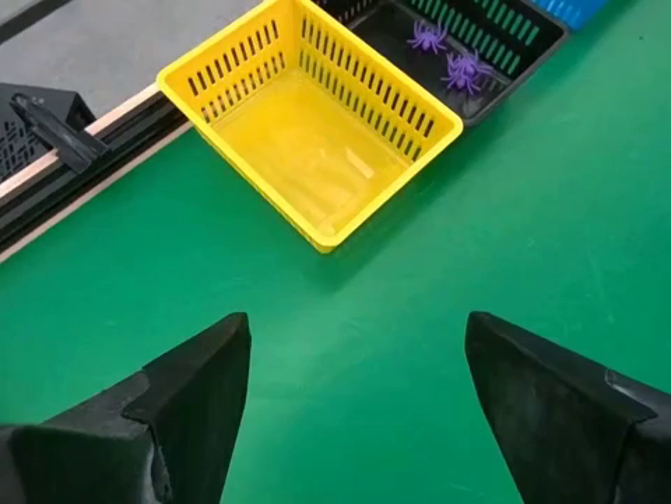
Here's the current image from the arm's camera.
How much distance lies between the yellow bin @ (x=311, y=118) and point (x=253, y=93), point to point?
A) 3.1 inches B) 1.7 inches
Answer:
B
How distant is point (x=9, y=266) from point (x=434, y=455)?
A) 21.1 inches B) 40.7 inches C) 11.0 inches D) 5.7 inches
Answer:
C
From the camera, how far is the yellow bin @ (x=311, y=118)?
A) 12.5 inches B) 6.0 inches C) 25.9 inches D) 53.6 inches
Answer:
A
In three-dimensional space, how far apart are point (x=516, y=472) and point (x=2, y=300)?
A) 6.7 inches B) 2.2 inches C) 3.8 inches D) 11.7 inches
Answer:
D
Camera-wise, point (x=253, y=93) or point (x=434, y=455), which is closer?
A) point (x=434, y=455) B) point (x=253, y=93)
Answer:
A
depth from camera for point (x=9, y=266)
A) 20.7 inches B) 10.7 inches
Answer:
B
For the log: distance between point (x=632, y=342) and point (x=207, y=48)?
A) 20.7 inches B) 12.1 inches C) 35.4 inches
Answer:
B
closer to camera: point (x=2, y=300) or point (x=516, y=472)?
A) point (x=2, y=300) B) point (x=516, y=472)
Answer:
B
